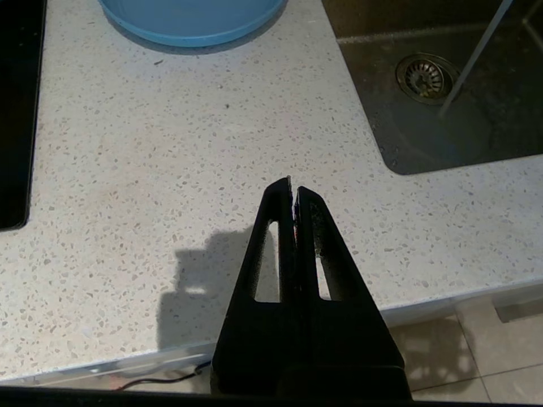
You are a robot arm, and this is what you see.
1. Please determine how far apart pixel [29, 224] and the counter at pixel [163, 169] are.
approximately 104 millimeters
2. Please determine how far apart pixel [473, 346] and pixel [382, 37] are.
approximately 868 millimeters
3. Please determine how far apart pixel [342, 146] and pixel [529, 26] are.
approximately 615 millimeters
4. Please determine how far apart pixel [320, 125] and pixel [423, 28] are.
approximately 486 millimeters
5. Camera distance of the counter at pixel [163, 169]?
approximately 285 millimeters
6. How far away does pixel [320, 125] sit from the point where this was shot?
approximately 317 millimeters
